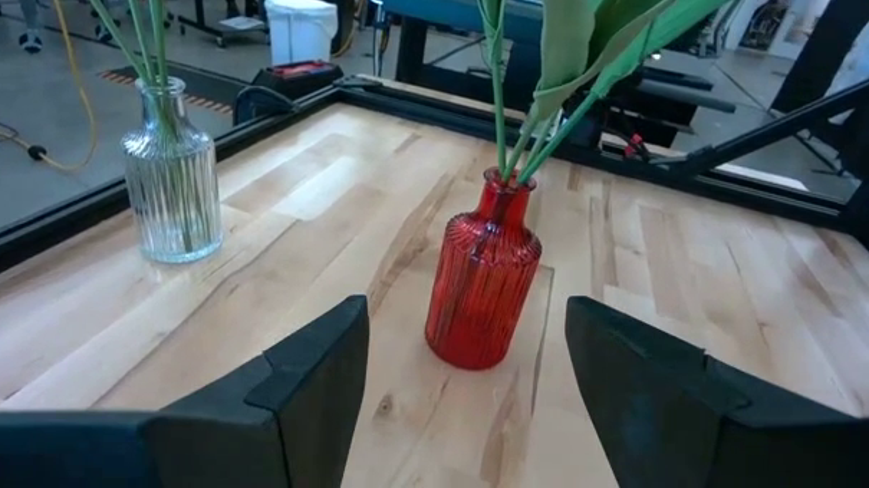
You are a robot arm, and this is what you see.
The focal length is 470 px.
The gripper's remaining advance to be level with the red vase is 14.6 cm.
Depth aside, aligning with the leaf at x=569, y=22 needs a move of 4.0 cm to the right and 7.0 cm up.
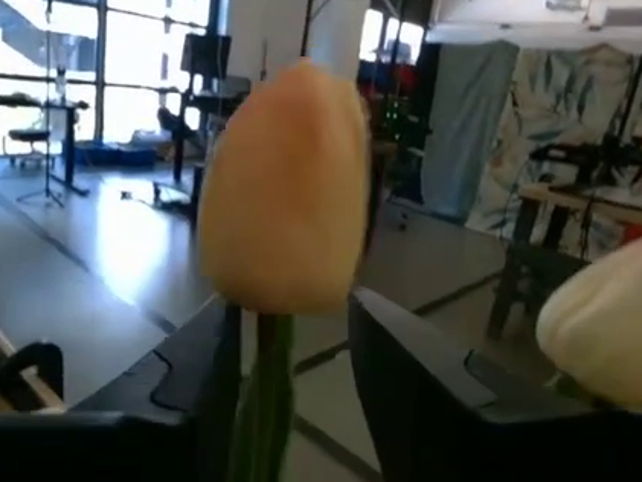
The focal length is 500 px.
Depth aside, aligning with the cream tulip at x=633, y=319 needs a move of 7.6 cm to the right and 0.4 cm down.
